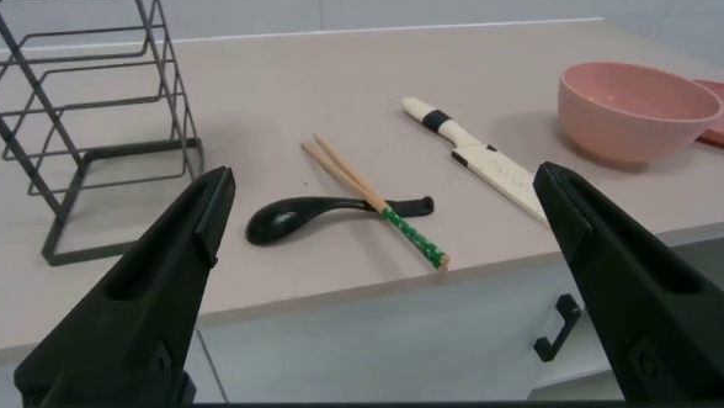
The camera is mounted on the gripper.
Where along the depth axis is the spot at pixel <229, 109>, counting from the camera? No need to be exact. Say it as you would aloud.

fifty-two centimetres

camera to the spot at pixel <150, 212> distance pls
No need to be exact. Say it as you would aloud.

thirty-six centimetres

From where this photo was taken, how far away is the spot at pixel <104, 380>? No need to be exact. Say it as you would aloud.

six centimetres

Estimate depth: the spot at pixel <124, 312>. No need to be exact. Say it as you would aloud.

eight centimetres

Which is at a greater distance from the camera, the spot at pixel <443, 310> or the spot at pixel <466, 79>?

the spot at pixel <466, 79>

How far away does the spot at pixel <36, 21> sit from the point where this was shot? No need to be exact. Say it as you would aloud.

sixty-six centimetres

